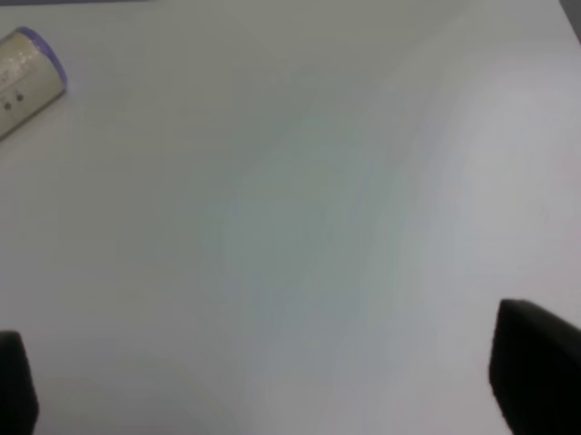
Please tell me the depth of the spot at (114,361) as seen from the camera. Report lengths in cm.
Looking through the camera, the spot at (114,361) is about 38.0 cm away.

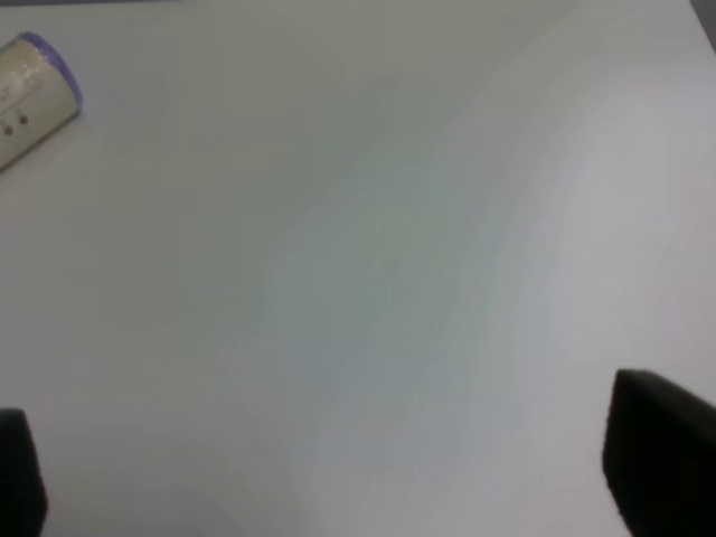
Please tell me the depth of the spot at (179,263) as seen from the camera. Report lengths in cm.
Looking through the camera, the spot at (179,263) is about 45.0 cm away.

